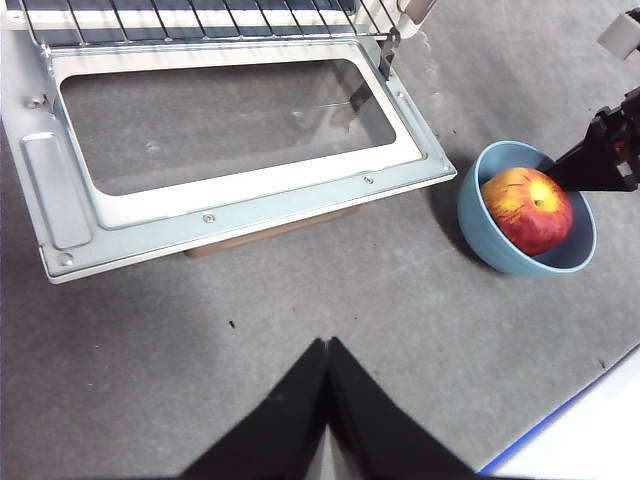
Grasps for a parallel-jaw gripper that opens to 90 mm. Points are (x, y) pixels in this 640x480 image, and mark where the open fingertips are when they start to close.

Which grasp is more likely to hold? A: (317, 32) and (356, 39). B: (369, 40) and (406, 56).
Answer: B

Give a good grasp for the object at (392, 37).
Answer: [[357, 56], [412, 49]]

